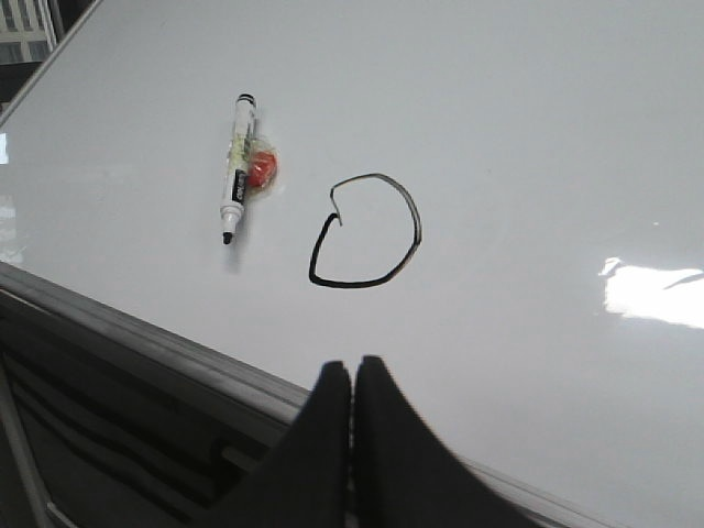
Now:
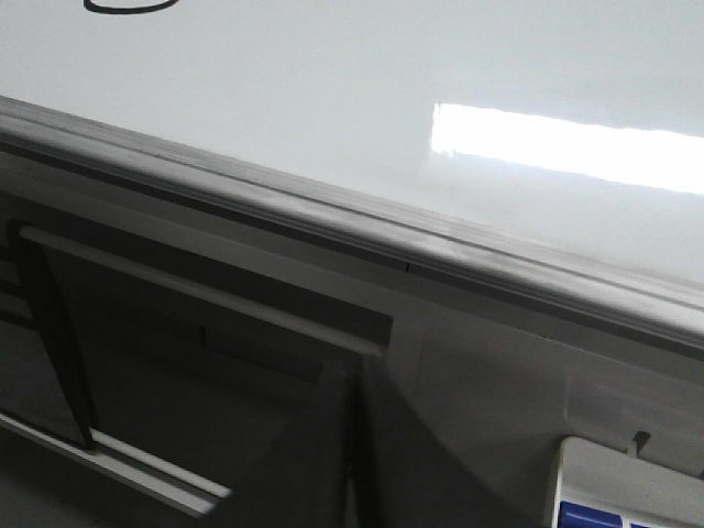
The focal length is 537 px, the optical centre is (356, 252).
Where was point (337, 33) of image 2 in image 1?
[557, 321]
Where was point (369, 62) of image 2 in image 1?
[597, 356]
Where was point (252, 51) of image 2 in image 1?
[466, 333]
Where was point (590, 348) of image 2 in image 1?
out of view
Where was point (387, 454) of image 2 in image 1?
on the gripper
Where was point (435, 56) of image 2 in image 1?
[678, 356]
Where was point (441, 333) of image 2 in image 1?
out of view
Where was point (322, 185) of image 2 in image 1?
[552, 499]
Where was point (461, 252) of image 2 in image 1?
out of view
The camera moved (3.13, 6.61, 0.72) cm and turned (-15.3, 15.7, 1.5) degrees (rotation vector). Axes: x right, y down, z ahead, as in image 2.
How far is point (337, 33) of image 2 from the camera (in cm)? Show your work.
Match in image 1: (557, 321)
Lens distortion: small
Without the rotation = (557, 321) rotated by (15.3, -15.7, -1.5) degrees = (401, 173)
Shift in y = 173 - 33 = 140 px
Pixels from centre = 173 - 252 = -79 px
Depth = (focal length * move down - pixels from centre * move ahead) / shift = (537 * 6.61 - (-79) * 0.72) / 140 = (3549.57 - (-56.88)) / 140 = 3606.45 / 140 = 25.8 cm
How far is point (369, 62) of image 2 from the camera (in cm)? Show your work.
Match in image 1: (597, 356)
Lens distortion: small
Without the rotation = (597, 356) rotated by (15.3, -15.7, -1.5) degrees = (434, 204)
Shift in y = 204 - 62 = 142 px
Pixels from centre = 204 - 252 = -48 px
Depth = (focal length * move down - pixels from centre * move ahead) / shift = (537 * 6.61 - (-48) * 0.72) / 142 = (3549.57 - (-34.56)) / 142 = 3584.13 / 142 = 25.2 cm
